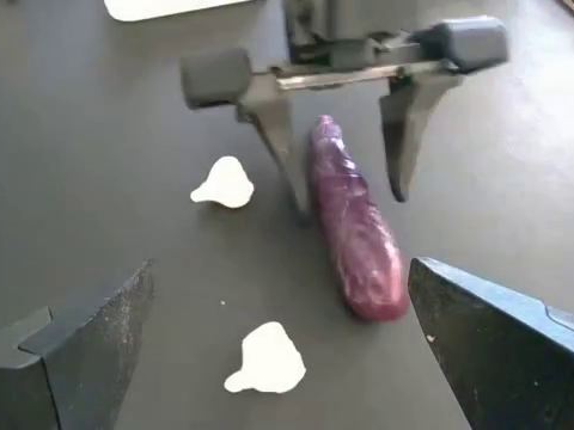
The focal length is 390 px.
Quick one: is the purple eggplant under 0.7 inches wide? Return a boolean.
false
